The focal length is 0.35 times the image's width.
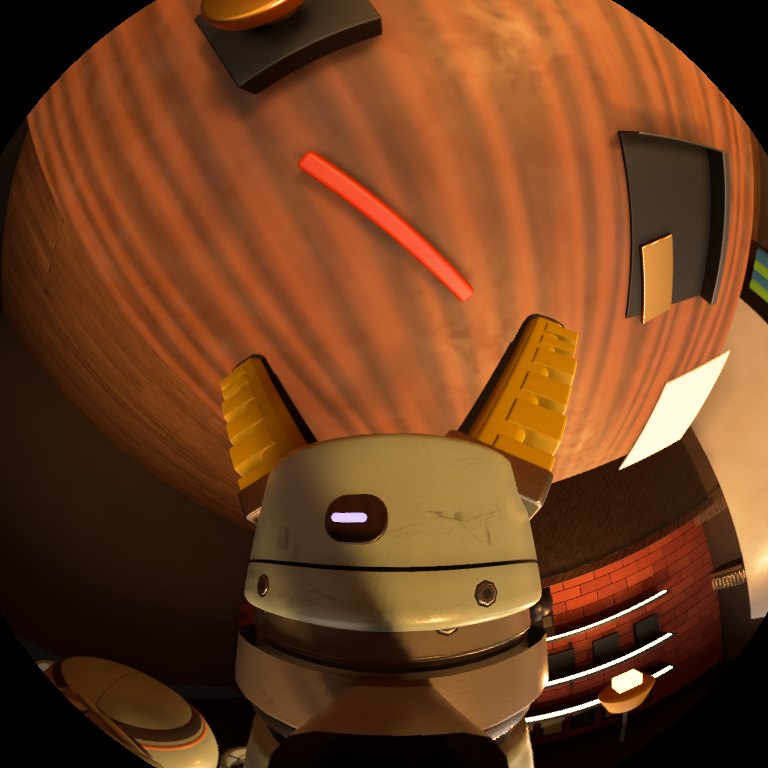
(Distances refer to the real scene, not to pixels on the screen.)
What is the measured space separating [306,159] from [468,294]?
142 mm

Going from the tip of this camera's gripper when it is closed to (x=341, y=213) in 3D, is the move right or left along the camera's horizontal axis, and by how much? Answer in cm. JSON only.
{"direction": "left", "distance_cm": 3.2}

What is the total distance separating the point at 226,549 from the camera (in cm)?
319.7

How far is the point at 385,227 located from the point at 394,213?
0.036 ft

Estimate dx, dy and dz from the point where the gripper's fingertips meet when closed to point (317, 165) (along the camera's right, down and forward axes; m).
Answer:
(-0.043, -0.118, 0.001)

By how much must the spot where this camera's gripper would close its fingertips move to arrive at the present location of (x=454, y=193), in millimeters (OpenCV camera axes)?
(42, -113, 23)

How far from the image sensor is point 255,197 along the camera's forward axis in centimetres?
14.0

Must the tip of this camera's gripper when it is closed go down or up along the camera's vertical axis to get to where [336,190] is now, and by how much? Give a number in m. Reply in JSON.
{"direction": "up", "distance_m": 0.105}

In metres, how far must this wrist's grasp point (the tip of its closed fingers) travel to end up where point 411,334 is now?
0.110

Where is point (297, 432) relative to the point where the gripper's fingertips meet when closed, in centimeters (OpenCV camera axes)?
(-3.0, 2.6, -4.1)

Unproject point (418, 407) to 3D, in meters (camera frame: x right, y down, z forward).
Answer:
(0.037, 0.025, 0.285)

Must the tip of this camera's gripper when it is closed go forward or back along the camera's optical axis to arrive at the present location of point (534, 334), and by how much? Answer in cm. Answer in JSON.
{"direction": "back", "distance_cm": 3.2}

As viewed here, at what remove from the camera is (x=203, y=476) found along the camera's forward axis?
2250mm

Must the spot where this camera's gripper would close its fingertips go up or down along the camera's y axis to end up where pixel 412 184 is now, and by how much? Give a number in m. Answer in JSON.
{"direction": "up", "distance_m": 0.116}

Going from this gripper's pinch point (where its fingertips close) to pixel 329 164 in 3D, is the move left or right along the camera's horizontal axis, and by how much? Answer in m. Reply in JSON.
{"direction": "left", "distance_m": 0.036}

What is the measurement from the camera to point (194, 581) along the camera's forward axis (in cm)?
241.2

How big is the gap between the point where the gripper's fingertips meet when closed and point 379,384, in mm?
146

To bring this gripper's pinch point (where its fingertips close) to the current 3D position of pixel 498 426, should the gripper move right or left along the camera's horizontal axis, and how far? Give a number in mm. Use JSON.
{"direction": "right", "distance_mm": 25}

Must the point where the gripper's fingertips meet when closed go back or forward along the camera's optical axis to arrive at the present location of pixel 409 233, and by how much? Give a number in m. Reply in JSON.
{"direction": "forward", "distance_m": 0.033}
